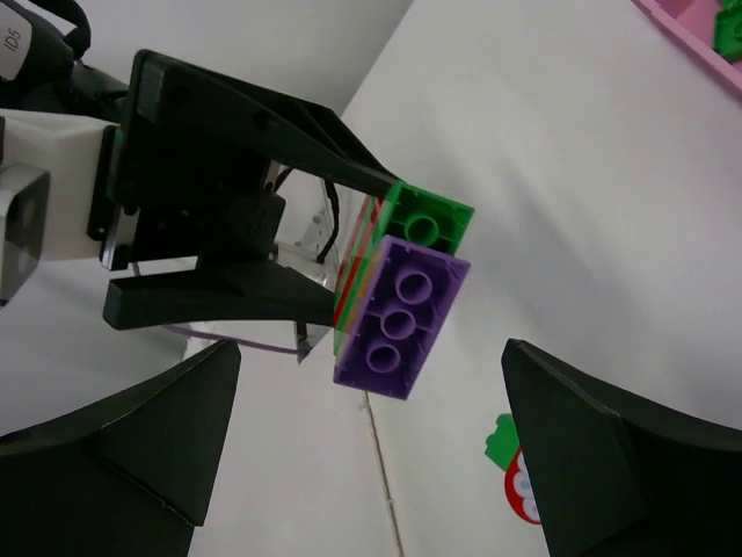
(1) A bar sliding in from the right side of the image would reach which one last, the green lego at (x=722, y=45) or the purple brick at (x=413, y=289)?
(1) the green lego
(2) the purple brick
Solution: 2
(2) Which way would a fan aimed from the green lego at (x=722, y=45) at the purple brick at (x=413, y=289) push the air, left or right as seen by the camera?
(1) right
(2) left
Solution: 2
